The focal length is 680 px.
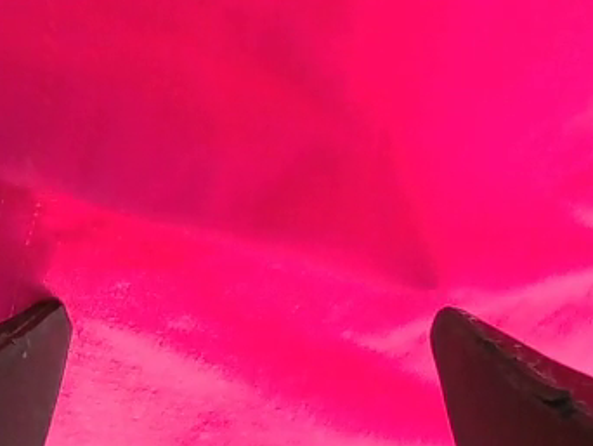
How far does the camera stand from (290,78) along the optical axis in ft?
0.409

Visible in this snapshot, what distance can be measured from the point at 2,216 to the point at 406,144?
0.081 m

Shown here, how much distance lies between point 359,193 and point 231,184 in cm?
2.8

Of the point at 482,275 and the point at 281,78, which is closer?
the point at 281,78

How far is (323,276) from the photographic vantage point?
0.499ft

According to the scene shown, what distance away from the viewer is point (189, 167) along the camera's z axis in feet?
0.419

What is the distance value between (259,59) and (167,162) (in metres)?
0.025

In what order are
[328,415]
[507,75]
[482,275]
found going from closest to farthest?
[507,75]
[482,275]
[328,415]

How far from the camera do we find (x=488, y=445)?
0.116 meters

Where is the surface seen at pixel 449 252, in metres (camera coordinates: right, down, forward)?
(0.035, 0.007, 0.159)

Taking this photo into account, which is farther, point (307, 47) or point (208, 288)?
point (208, 288)

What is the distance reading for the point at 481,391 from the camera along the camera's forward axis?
12.0 cm

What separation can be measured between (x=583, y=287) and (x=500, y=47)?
0.076m

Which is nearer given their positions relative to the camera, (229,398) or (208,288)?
(208,288)

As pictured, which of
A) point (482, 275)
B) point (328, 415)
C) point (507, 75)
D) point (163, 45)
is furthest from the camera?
point (328, 415)

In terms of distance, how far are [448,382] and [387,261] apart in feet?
0.097

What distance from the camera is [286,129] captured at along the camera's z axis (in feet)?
0.427

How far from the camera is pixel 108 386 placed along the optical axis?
160mm

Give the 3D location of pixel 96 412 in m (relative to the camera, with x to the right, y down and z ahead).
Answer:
(-0.050, 0.047, 0.164)

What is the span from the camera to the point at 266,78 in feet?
0.405

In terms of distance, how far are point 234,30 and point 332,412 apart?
11.3cm

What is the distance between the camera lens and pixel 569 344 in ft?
0.637

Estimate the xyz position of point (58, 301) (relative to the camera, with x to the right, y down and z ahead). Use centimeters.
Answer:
(-5.0, 1.6, 13.9)
